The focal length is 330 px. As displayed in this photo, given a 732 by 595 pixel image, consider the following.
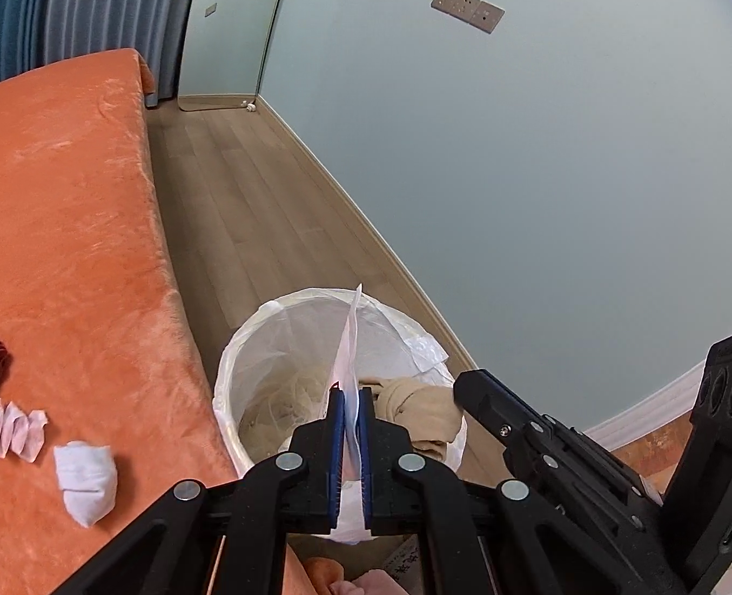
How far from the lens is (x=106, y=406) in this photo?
8.64 inches

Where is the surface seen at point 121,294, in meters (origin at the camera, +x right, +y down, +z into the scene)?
(-0.263, -0.006, 0.289)

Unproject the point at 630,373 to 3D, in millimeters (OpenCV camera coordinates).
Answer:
(670, 182, 625)

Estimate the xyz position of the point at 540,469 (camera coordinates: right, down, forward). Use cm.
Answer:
(5.7, 5.4, 8.6)

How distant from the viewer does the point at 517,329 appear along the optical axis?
874 mm

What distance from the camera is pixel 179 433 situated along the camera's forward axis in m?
0.242

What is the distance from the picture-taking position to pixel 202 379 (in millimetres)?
304

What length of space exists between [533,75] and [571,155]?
8.96 inches

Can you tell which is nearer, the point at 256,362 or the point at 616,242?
the point at 256,362

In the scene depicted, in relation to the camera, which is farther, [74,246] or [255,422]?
[255,422]

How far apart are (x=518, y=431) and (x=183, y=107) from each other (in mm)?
2006

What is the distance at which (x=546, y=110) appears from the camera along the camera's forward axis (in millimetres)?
632

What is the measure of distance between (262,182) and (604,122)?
1.206 meters

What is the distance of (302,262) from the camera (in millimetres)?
1080

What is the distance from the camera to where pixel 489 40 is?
25.85 inches

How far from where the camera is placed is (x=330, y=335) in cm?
40.4

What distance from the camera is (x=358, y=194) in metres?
1.240

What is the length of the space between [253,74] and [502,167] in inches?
62.72

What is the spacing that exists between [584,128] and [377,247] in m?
0.809

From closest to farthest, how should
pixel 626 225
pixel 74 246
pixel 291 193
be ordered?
pixel 74 246 < pixel 626 225 < pixel 291 193

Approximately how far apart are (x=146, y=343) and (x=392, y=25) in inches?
46.55

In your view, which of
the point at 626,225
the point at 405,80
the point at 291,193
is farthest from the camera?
the point at 291,193
